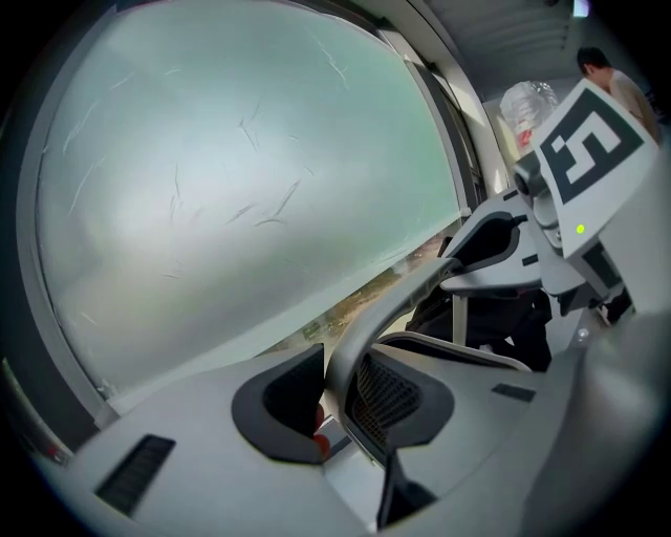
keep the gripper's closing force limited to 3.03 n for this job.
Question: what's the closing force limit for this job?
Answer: 3.03 n

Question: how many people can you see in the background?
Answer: one

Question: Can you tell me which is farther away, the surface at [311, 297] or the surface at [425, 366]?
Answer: surface at [311, 297]

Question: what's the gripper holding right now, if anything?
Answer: nothing that i can see

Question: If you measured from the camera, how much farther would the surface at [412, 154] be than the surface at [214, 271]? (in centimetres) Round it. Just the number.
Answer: 30

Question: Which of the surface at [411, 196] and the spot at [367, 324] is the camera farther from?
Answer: surface at [411, 196]

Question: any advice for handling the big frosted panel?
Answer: go gently, avoid scratching it

